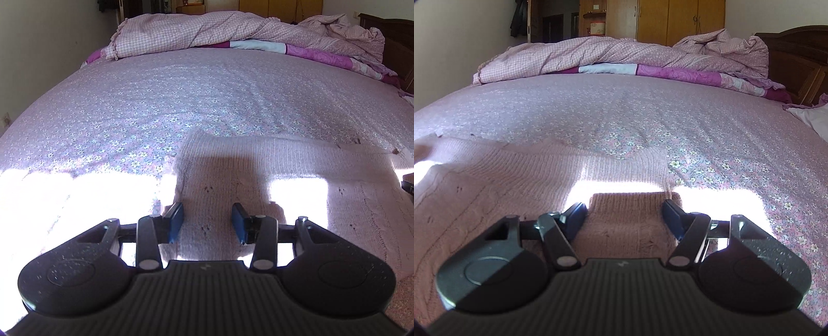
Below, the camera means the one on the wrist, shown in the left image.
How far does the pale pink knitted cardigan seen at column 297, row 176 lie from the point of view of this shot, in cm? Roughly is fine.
Approximately 21 cm.
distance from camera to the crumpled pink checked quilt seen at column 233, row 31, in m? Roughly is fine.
Approximately 0.75 m.
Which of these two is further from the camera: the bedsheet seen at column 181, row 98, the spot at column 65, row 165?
The bedsheet seen at column 181, row 98.
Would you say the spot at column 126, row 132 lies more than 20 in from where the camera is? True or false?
False.
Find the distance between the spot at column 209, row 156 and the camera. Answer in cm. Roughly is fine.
Approximately 22 cm.
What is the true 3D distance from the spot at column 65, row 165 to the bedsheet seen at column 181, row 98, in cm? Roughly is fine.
Approximately 25 cm.
